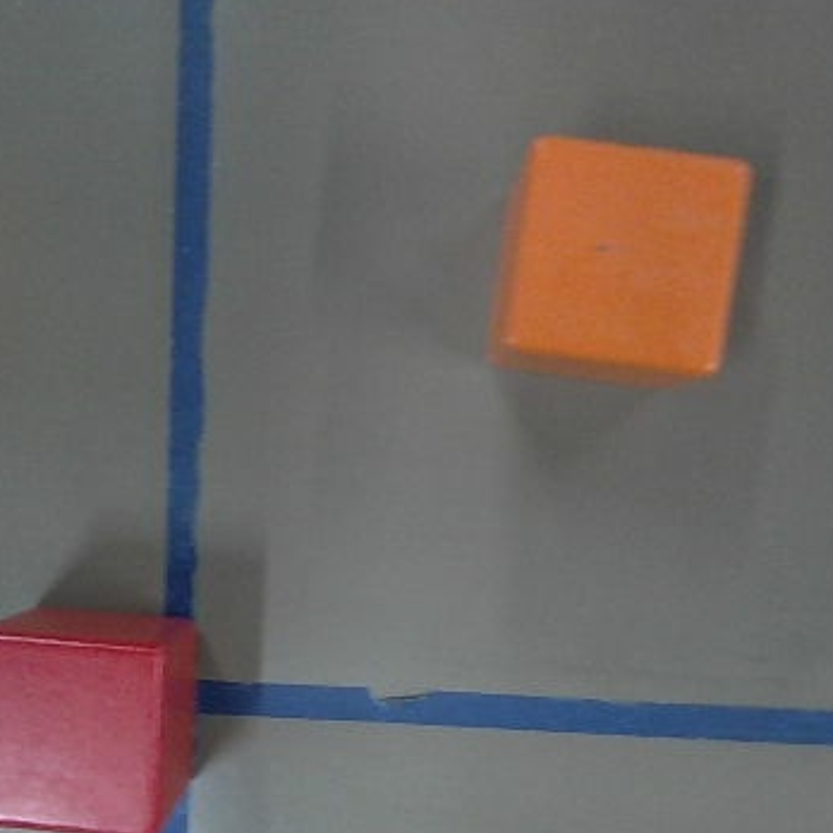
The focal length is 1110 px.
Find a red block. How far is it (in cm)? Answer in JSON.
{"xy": [80, 697], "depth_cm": 27.0}
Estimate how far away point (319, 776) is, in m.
0.32
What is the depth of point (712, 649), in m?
0.31
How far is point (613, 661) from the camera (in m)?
0.31
